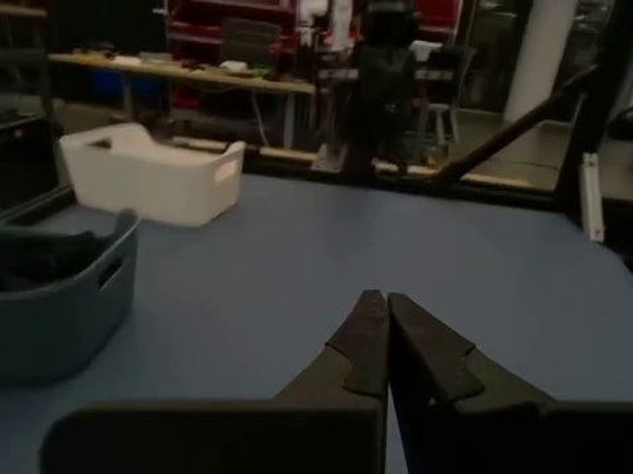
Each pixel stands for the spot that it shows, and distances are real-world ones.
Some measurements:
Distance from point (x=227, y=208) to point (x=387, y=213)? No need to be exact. 227 millimetres
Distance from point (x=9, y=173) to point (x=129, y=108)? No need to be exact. 1263 millimetres
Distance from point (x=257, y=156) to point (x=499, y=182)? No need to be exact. 449 millimetres
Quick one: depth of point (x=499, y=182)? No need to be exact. 777 millimetres
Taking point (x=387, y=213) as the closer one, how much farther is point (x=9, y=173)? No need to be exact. 1460 millimetres
